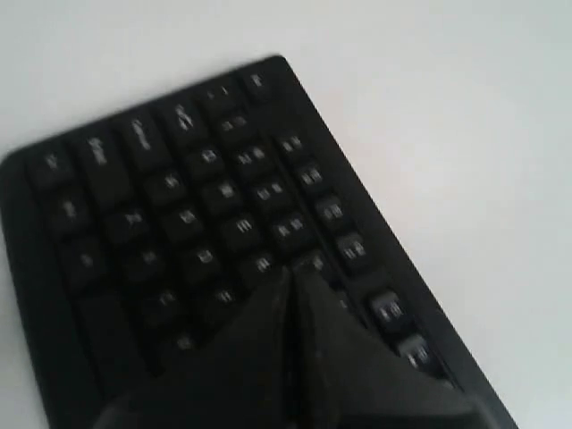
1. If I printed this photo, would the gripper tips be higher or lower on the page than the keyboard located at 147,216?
lower
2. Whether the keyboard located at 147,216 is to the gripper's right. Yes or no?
no
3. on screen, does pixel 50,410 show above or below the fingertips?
below
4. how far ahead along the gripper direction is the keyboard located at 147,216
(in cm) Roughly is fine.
6 cm
